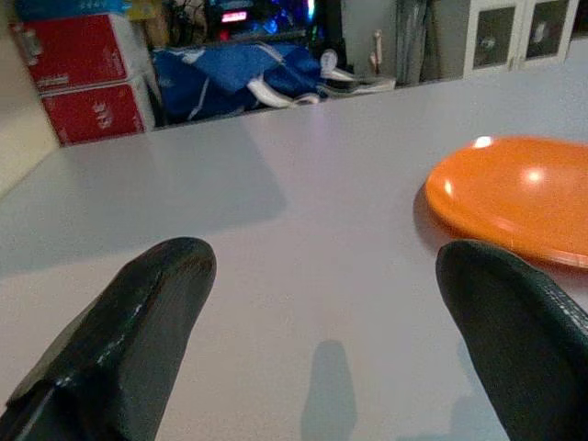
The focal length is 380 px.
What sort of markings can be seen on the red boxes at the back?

They have pale printed markings on their red sides.

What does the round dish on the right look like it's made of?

It looks like it's made of shiny plastic.

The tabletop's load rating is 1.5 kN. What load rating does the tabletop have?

The tabletop has a load rating of 1.5 kN.

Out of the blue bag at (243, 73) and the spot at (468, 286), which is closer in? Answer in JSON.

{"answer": "spot at (468, 286)"}

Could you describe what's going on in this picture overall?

Two dark gripper fingers reach in from the bottom over a pale, mostly empty tabletop, with a shiny orange dish on the right. Behind the table are stacked red boxes, a blue bag with white straps and some glowing lights.

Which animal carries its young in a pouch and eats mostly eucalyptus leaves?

The koala

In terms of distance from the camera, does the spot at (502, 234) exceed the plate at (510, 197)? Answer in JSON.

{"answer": false}

